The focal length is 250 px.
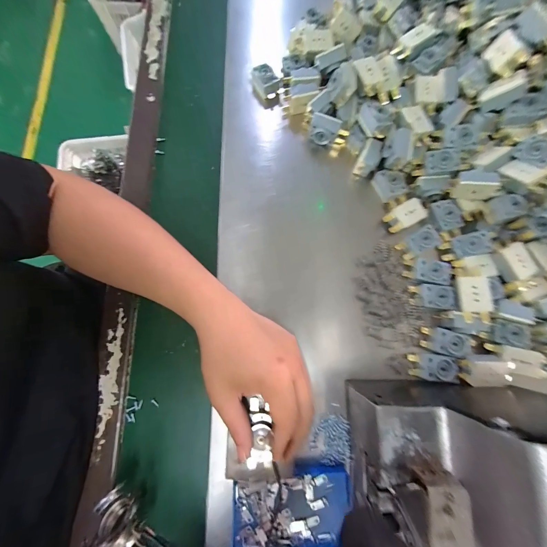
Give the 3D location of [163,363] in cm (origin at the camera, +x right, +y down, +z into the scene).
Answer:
(-13.1, 10.6, 29.1)

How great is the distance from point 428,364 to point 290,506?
0.20m

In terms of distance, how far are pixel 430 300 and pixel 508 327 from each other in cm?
9.0

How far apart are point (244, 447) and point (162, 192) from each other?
1.437ft

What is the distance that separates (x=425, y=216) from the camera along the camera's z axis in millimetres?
292

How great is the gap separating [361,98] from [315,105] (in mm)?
64

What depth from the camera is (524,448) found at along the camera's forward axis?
13.7 centimetres

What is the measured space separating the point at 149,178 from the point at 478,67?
489mm

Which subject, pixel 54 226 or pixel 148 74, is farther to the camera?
pixel 148 74

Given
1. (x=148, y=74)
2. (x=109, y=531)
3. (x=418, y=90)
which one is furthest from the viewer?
(x=148, y=74)

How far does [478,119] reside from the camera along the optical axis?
0.30 m

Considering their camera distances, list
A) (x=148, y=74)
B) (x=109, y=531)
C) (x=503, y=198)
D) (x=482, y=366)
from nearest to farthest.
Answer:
(x=109, y=531)
(x=482, y=366)
(x=503, y=198)
(x=148, y=74)

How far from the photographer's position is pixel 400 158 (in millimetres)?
285

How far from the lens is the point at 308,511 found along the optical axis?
24.2 cm

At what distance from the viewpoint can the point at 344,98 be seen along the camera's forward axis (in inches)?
11.74

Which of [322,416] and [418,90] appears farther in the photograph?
[418,90]

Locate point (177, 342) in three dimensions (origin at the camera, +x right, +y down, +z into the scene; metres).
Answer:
(-0.115, 0.083, 0.293)

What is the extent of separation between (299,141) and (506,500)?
0.40 m

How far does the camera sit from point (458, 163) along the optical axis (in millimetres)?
287

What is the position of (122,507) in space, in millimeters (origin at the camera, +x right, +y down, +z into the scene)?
(-135, 209, 219)

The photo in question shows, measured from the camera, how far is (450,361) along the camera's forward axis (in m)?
0.26

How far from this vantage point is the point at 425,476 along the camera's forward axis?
6.66 inches
